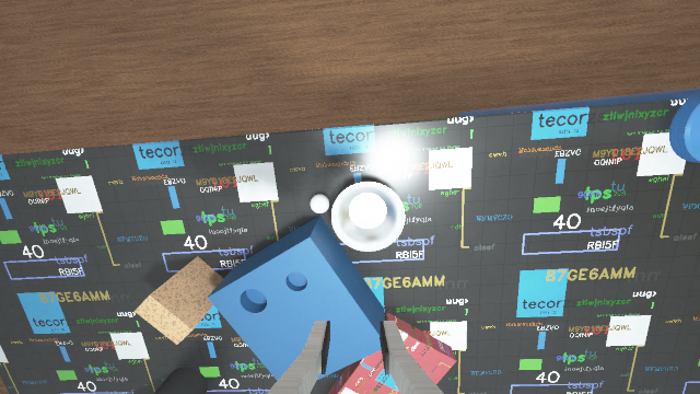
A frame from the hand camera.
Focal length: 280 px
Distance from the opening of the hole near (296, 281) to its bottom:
1.0 cm
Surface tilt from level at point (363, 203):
0°
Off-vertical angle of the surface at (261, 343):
90°
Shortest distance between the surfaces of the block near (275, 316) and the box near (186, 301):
2.4 cm
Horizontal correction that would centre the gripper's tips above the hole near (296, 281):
11.0 cm
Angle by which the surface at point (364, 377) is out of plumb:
90°
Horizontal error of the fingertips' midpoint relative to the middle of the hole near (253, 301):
17.0 cm
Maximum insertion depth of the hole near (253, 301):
1.8 cm
